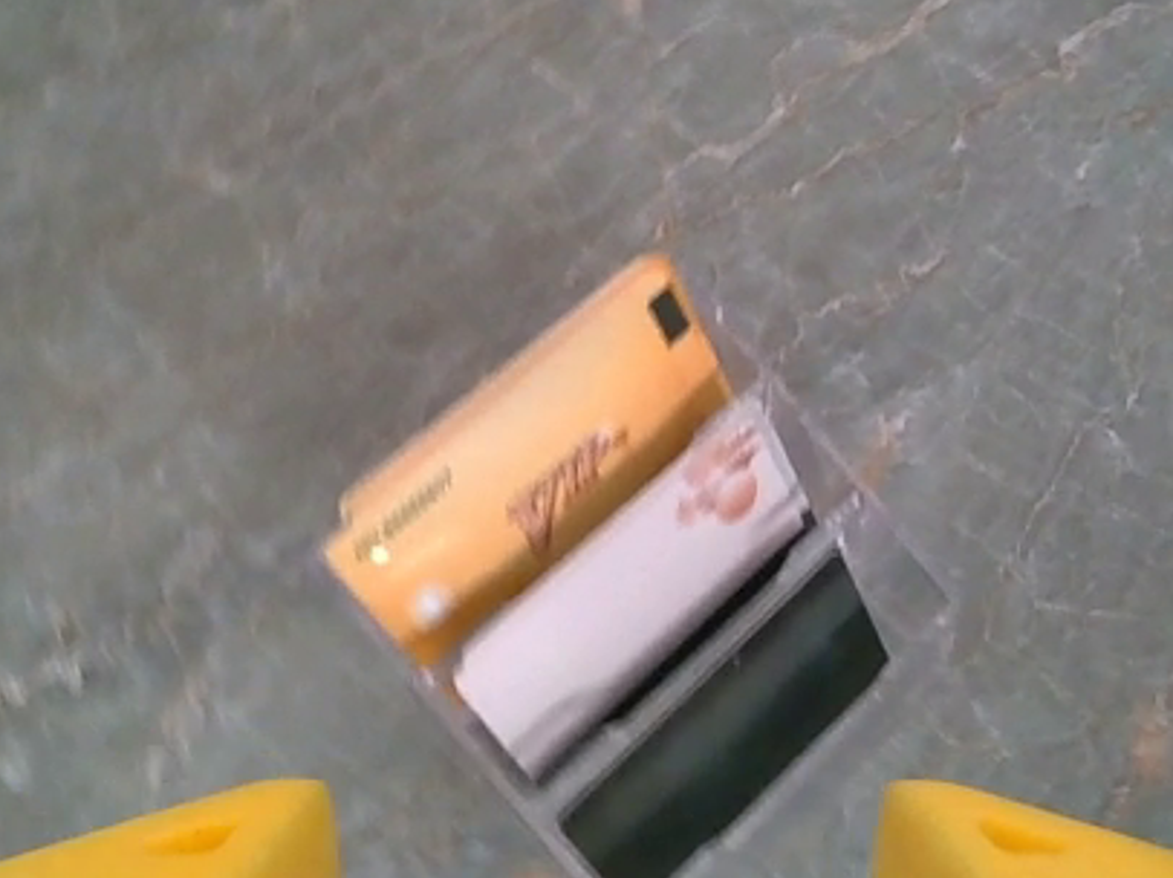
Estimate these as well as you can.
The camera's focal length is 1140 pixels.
Assuming the orange card at [530, 475] stays put, should the dark card at [732, 729] be carried down or up in the picture to reach it?
up
The location of the dark card at [732, 729]: how do I move the white card at [631, 599] there, using the camera's left/right, up/down and forward/back?
right 2.1 cm / down 2.7 cm / back 0.3 cm
Compared with the dark card at [732, 729], which side is the orange card at [530, 475] on in the image, left or right?
left
